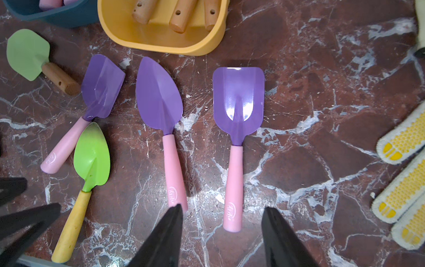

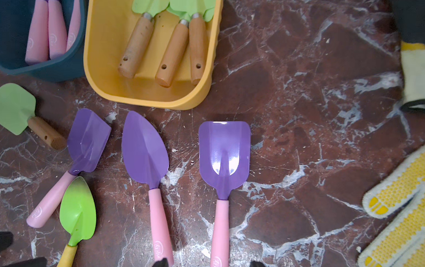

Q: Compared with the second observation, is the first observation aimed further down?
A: yes
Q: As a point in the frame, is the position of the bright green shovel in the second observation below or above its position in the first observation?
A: below
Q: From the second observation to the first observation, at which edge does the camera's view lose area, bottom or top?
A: top
